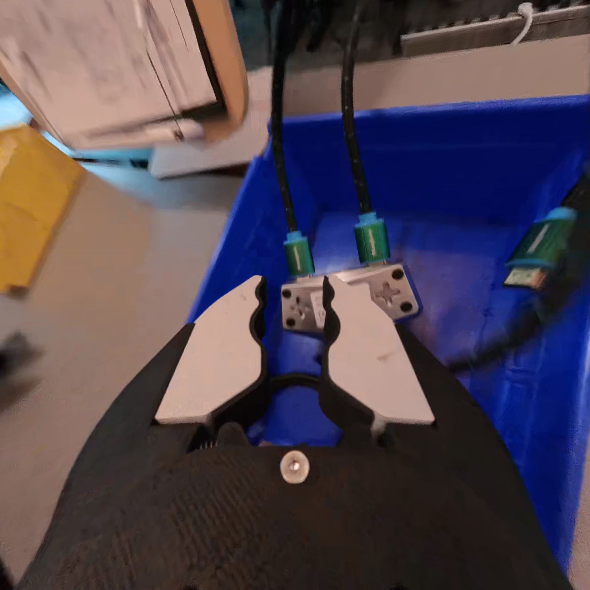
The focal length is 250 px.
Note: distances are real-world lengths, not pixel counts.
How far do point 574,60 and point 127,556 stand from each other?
42.9cm

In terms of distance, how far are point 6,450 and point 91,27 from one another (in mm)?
553

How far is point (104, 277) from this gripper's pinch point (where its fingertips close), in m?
0.396

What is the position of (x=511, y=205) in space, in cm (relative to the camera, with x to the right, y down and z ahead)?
(17.2, -7.1, 19.7)

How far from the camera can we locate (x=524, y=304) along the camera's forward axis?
157 mm

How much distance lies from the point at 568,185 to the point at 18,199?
708 millimetres

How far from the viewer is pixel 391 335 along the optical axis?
8.8cm

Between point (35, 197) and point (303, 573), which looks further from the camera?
point (35, 197)

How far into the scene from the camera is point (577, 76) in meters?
0.225

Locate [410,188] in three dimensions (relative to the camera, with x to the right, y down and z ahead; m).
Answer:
(0.101, -0.093, 0.216)

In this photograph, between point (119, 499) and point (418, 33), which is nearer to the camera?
point (119, 499)

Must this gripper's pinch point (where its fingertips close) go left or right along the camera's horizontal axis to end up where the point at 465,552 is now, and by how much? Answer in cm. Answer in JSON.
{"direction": "right", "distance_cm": 2.7}

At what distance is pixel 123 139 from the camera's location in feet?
0.901

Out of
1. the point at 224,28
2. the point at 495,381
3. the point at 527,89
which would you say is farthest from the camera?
the point at 527,89

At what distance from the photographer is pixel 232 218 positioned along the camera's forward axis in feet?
0.632

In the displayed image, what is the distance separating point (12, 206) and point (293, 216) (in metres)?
0.560

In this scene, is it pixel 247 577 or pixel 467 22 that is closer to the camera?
pixel 247 577

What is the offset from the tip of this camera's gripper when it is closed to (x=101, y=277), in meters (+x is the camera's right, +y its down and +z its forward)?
(-0.312, -0.021, 0.254)

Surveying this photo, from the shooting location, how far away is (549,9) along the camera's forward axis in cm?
94.5

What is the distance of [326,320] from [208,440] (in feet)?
0.197

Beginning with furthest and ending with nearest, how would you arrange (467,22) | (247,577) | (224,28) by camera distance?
(467,22) > (224,28) > (247,577)

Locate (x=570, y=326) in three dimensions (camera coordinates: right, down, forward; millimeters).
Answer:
(128, 15, 115)

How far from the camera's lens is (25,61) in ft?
0.881

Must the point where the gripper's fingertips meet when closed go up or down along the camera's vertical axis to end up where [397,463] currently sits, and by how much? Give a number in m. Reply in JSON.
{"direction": "down", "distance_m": 0.042}

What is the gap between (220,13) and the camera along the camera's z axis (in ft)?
0.586

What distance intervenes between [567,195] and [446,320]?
11.1 centimetres

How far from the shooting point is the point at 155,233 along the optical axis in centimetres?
37.9
